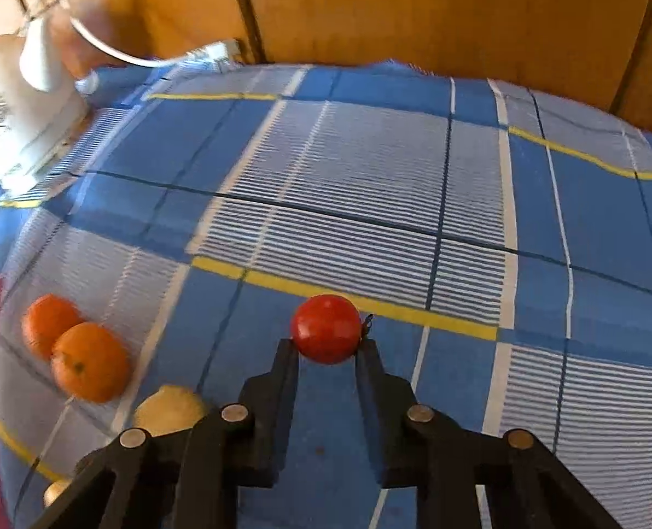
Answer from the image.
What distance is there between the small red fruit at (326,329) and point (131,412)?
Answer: 11.7 cm
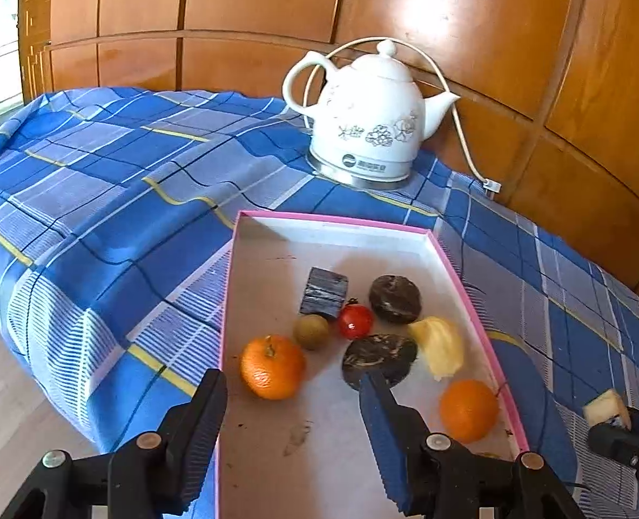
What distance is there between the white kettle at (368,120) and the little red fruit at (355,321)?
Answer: 26.4 cm
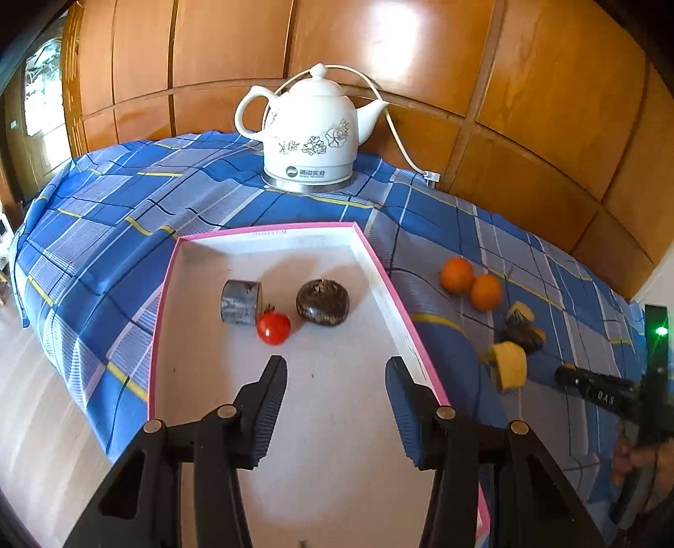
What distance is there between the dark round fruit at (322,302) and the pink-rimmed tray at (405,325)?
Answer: 6.6 cm
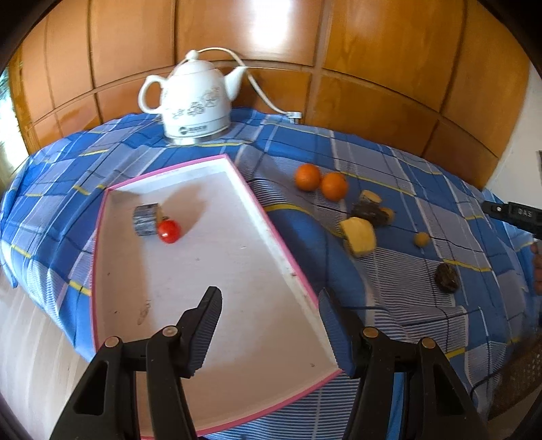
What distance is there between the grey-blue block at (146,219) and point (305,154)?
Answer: 29.4 cm
